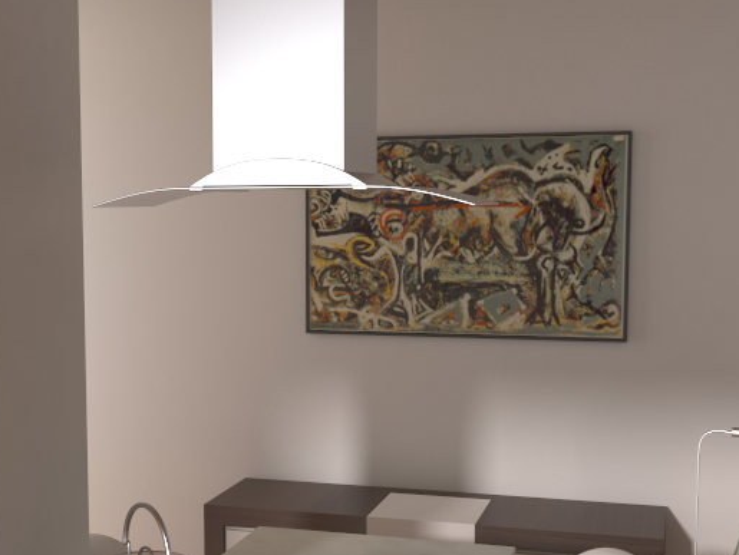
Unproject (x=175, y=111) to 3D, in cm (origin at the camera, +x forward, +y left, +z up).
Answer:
(537, 82, 71)

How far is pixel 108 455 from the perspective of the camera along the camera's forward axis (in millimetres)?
5545

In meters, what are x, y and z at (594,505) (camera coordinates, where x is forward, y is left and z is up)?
(4.96, -0.86, -0.88)

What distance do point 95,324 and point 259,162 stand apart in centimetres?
341

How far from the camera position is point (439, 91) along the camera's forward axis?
5108 millimetres

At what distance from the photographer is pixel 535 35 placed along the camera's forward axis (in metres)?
5.01

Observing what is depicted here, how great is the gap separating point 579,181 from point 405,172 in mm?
675

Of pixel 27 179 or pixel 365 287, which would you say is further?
pixel 365 287

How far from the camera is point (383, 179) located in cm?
246

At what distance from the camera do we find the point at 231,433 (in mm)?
5400

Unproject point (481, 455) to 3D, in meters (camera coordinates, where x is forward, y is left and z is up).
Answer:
(5.16, -0.45, -0.72)

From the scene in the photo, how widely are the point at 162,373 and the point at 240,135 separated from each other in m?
3.29

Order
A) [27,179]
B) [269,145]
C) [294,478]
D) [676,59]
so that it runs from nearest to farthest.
1. [269,145]
2. [27,179]
3. [676,59]
4. [294,478]

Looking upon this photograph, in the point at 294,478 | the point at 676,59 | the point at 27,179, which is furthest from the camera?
the point at 294,478

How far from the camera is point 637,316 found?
4985 mm

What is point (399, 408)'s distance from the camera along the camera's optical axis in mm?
5221

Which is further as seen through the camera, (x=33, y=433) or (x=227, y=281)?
(x=227, y=281)

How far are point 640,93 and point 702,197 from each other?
45cm

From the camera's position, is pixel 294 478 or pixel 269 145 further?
pixel 294 478

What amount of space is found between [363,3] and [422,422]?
3035 millimetres

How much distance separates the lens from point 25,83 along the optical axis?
8.18ft

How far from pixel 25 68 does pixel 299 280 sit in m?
2.86

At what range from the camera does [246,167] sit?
2.30 metres
